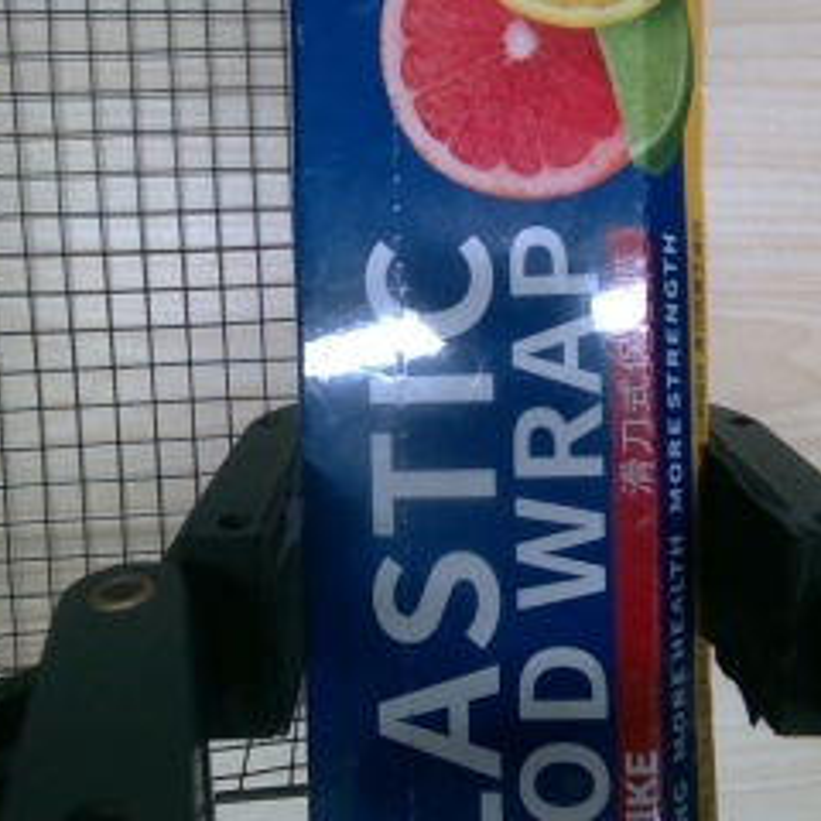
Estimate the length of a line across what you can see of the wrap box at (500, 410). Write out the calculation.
Actual size ≈ 3.8 cm
Edge pixels: (302, 410), (692, 410)
Apparent size = 692 - 302 = 390 px
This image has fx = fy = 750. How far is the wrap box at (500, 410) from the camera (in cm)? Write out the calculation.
Depth = focal length × actual size / apparent size = 750 × 3.8 / 390 = 7.3 cm
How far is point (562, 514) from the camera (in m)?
0.072
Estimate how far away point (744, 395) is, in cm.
27.5
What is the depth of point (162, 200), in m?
0.252
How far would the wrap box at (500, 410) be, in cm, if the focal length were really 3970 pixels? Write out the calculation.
Depth = focal length × actual size / apparent size = 3970 × 3.8 / 390 = 38.7 cm
